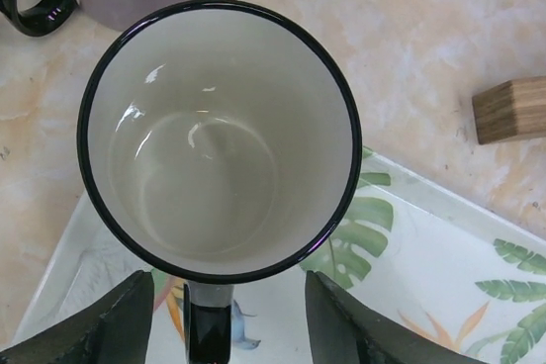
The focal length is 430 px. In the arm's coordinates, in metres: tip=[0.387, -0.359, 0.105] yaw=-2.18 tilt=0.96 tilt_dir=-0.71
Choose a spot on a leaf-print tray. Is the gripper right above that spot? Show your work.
Leaf-print tray: pixel (495, 288)
Where the gripper would land: (228, 282)
Error right in the image ~ 0.169 m
Error up in the image ~ -0.009 m
Image right, in the arm's axes = (cos(yaw), sin(yaw)) = (cos(-2.18), sin(-2.18)) = (-0.572, -0.820)
Image up, in the arm's axes = (-sin(yaw), cos(yaw)) = (0.820, -0.572)
Move = error right * image right + error up * image up = 0.169 * (-0.572, -0.820) + (-0.009) * (0.820, -0.572) = (-0.104, -0.133) m
Goal = tip + move = (0.387, -0.359) + (-0.104, -0.133) = (0.283, -0.492) m
Length of the move = sqrt((-0.104)**2 + (-0.133)**2) = 0.169 m
Lined up (within 0.02 m)? 0.169 >= 0.02, so no
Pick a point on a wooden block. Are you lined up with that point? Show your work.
Wooden block: pixel (540, 103)
Where the gripper would land: (228, 282)
Error right in the image ~ 0.175 m
Error up in the image ~ 0.092 m
Image right, in the arm's axes = (cos(yaw), sin(yaw)) = (cos(-2.18), sin(-2.18)) = (-0.572, -0.820)
Image up, in the arm's axes = (-sin(yaw), cos(yaw)) = (0.820, -0.572)
Move = error right * image right + error up * image up = 0.175 * (-0.572, -0.820) + 0.092 * (0.820, -0.572) = (-0.025, -0.196) m
Goal = tip + move = (0.387, -0.359) + (-0.025, -0.196) = (0.362, -0.555) m
Length of the move = sqrt((-0.025)**2 + (-0.196)**2) = 0.198 m
Lined up (within 0.02 m)? 0.198 >= 0.02, so no
